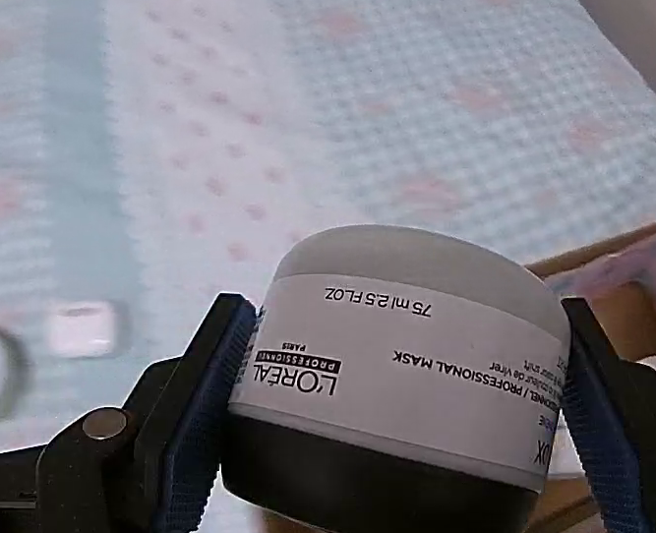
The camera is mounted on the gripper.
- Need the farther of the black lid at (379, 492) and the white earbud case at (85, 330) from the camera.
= white earbud case
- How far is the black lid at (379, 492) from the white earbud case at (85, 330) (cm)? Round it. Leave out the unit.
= 37
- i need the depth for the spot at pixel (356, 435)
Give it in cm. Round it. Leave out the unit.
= 7
